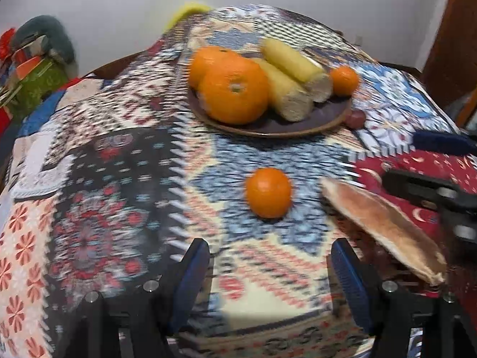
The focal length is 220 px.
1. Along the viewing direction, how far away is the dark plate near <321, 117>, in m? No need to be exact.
0.21
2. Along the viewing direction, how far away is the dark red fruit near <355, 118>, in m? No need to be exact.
0.21
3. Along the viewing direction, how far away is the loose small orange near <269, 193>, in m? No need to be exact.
0.14
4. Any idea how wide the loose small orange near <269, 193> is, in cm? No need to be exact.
3
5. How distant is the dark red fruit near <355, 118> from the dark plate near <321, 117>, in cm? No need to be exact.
4
